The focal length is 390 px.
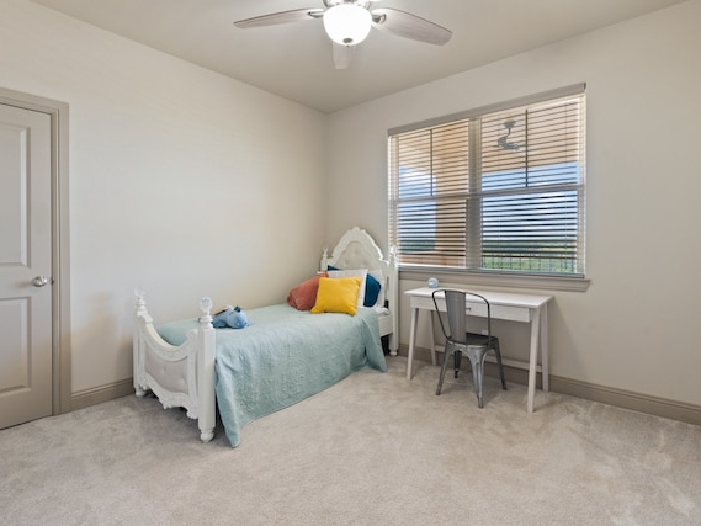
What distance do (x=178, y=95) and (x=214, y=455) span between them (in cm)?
272

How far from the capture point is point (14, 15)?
2.43 meters

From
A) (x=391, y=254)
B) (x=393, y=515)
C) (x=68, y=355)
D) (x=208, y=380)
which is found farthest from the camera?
(x=391, y=254)

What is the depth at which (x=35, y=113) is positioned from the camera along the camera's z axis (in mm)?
2523

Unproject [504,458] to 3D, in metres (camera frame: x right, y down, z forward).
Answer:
(0.82, 1.05, 2.05)

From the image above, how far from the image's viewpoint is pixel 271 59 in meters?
3.17

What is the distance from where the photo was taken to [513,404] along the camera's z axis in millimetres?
2726

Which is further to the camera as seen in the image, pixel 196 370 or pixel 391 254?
pixel 391 254

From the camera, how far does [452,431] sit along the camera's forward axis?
2.35m

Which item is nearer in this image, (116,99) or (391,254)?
(116,99)

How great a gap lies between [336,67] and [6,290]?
2.53 m

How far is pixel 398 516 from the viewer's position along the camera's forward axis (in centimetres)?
164

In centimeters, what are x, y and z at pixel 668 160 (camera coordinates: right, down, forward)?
(206, -66, 246)

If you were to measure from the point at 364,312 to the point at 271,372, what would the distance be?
1164 millimetres

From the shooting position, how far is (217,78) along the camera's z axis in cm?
345

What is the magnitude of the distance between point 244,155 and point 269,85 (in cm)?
71

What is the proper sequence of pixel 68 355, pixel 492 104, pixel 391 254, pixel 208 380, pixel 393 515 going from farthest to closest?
pixel 391 254
pixel 492 104
pixel 68 355
pixel 208 380
pixel 393 515

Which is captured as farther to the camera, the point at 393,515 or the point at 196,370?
the point at 196,370

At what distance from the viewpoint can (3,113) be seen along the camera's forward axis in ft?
7.91

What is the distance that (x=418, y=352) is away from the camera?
378cm

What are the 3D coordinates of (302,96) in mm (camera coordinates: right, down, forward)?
(-488, -1700, 3970)

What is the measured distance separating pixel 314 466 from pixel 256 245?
7.65 feet

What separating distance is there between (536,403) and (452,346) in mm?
696
